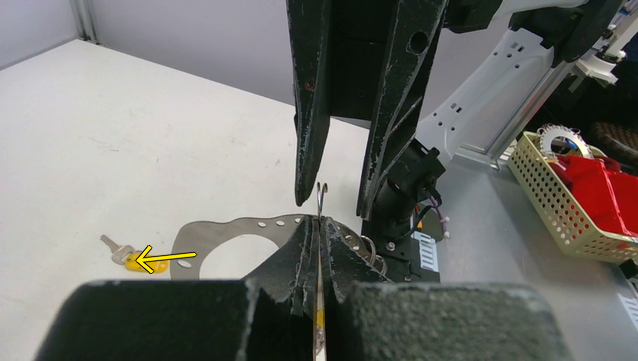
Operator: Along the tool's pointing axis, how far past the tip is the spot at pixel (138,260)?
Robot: 10 cm
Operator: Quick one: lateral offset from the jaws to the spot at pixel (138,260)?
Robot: 22 cm left
